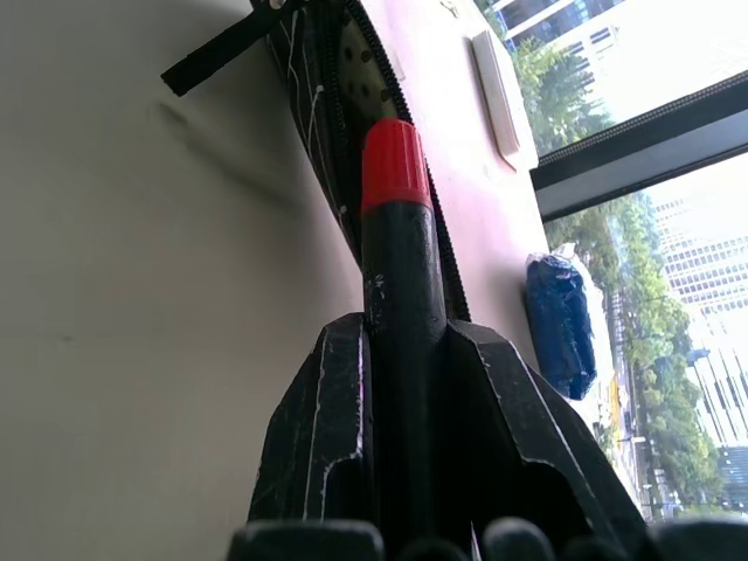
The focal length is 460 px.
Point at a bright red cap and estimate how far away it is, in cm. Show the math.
Pixel: (393, 157)
Endpoints: (362, 167), (424, 161)
Apparent span = sqrt((424 - 362)^2 + (167 - 161)^2) = 62 px
Actual span: about 1.6 cm
Distance from the camera = focal length * actual span / apparent span = 460 * 1.6 / 62 = 11.9 cm
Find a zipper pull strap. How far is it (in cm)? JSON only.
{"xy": [224, 47], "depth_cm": 17.0}
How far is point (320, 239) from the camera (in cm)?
22.4
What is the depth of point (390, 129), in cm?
11.9
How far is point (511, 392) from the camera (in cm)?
6.5
